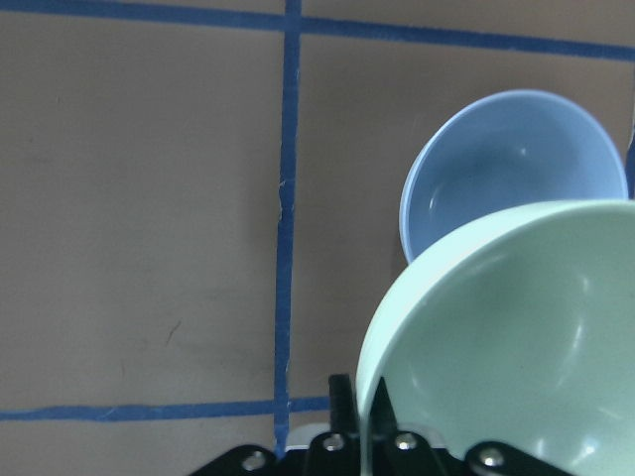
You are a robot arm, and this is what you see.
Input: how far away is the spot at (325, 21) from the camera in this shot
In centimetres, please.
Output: About 28.2 centimetres from the camera.
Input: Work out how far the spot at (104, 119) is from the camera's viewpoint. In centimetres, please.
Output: The depth is 27.1 centimetres.
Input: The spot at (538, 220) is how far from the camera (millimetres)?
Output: 132 millimetres.
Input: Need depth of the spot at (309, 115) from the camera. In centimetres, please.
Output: 28.8 centimetres, roughly.
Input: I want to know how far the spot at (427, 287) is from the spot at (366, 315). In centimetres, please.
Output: About 17.9 centimetres.
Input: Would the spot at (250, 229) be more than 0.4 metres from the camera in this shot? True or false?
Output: false
